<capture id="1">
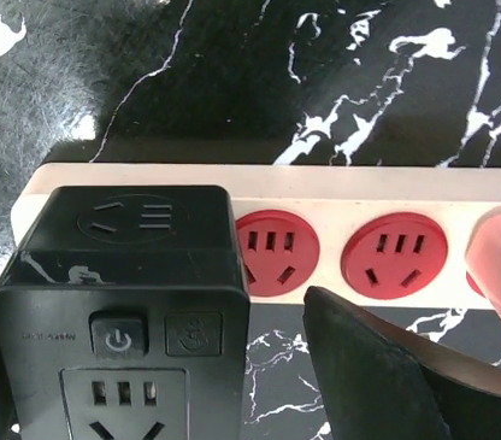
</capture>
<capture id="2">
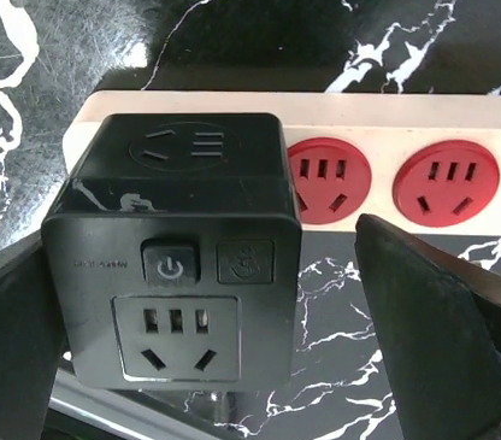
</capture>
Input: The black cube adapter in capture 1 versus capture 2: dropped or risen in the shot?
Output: Dropped
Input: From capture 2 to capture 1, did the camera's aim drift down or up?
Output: Up
